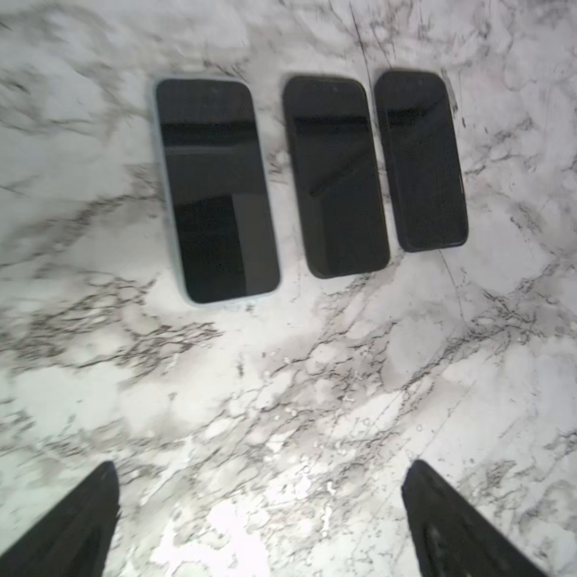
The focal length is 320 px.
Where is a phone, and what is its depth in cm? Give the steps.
Location: (206, 115)
Endpoints: (199, 78), (233, 298)
Size in the image = √((233 - 199)² + (298 - 78)²) = 223 px
Actual size ≈ 14.8 cm
Distance = focal length × actual size / size in the image = 320 × 14.8 / 223 = 21.2 cm
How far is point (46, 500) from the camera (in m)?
0.19
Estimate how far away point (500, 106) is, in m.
0.34
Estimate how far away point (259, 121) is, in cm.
25.2
